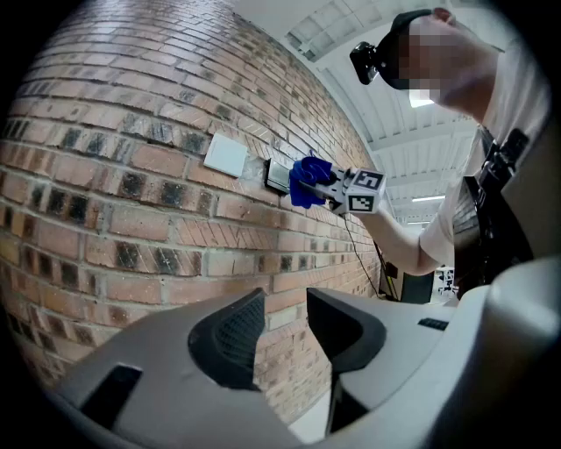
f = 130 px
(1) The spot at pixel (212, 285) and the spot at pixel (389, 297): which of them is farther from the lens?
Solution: The spot at pixel (389, 297) is the farther one.
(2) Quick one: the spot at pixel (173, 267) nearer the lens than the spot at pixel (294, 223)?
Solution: Yes.
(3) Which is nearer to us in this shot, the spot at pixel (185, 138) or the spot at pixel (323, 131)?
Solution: Looks like the spot at pixel (185, 138).
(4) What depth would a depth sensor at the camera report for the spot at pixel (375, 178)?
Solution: Estimated at 23.0 centimetres.
